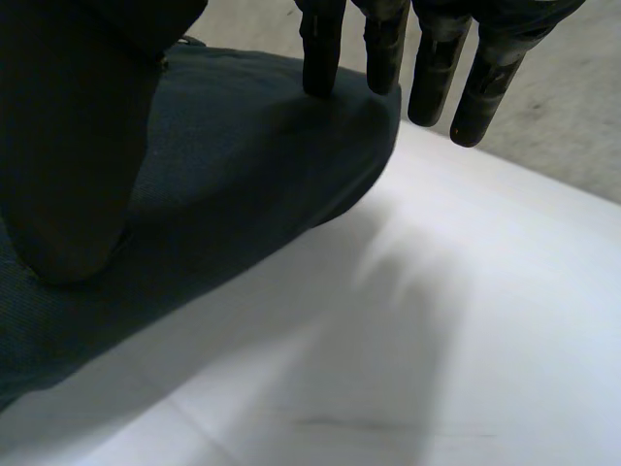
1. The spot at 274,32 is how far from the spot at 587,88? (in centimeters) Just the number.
49.6
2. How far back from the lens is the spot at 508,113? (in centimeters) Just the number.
52.0
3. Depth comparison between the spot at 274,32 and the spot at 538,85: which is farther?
spot at 274,32
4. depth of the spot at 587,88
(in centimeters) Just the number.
46.4
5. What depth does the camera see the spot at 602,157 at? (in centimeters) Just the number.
47.8
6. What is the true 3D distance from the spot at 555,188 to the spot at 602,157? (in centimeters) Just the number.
7.3
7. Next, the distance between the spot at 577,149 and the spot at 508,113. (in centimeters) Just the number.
9.8
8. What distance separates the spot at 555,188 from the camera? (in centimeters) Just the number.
47.5
